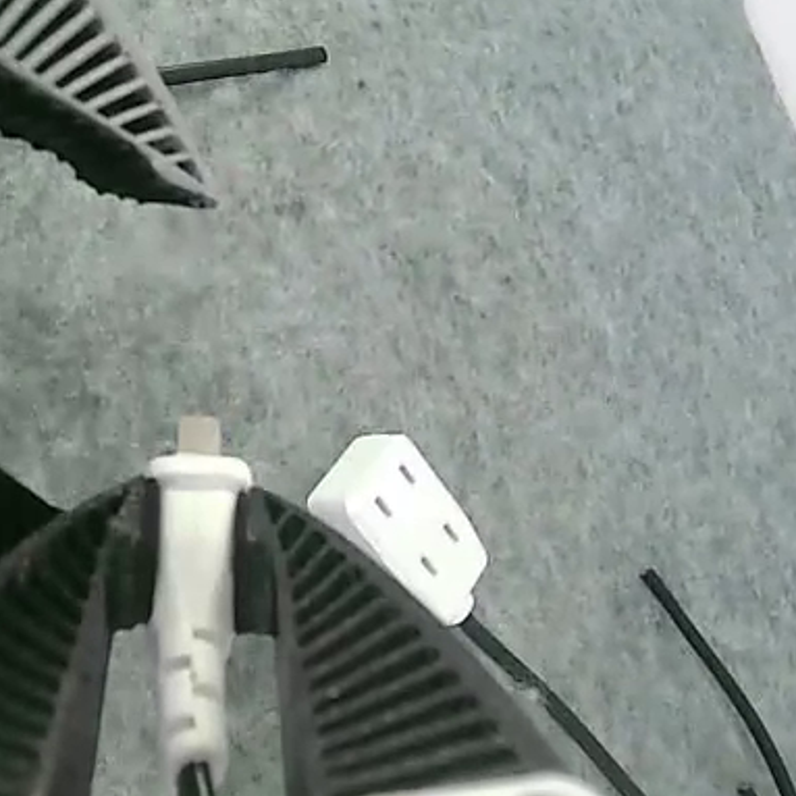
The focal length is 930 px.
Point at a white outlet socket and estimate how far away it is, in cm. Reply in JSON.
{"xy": [406, 522], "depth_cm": 24.7}
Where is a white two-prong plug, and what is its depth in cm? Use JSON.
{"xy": [196, 574], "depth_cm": 11.7}
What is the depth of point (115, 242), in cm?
25.2
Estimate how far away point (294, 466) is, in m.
0.261
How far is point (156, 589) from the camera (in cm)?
11.7
